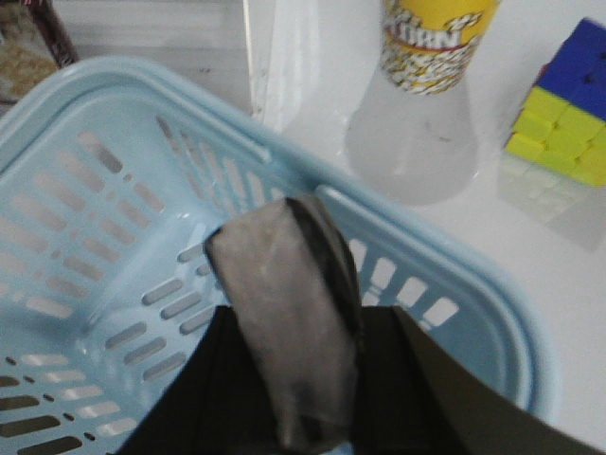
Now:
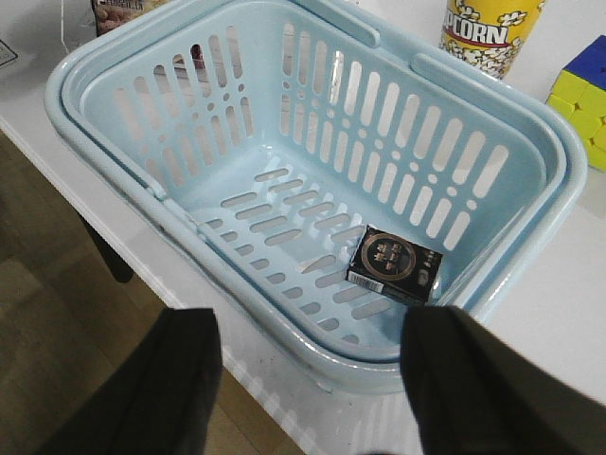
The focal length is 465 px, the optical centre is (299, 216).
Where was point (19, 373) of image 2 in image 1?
hidden
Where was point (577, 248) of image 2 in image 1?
[556, 300]
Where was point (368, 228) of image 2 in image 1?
hidden
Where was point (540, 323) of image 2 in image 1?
hidden
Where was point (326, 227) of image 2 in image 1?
hidden
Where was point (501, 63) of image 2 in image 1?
[458, 62]
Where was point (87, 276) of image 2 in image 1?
hidden
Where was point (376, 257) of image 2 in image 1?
hidden
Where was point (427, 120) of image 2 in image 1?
[352, 248]
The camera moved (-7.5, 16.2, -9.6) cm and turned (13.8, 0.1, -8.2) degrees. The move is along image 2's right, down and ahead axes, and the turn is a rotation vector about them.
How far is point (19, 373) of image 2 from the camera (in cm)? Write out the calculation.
Same point in image 1: hidden, so can't triangulate
Depth ≈ 115.7 cm
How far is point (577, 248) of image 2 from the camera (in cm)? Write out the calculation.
Same point in image 1: (556, 300)
Lens distortion: small
Without the rotation = (556, 300) rotated by (-13.8, -0.1, 8.2) degrees = (553, 463)
Parallax in y = 463 - 248 = 215 px
Pixels from centre = 463 - 216 = 247 px
Depth = (focal length × move down - pixels from centre × move ahead) / parallax = (465 × 16.2 - 247 × (-9.6)) / 215 = (7533 - (-2371.2)) / 215 = 9904.2 / 215 = 46.1 cm
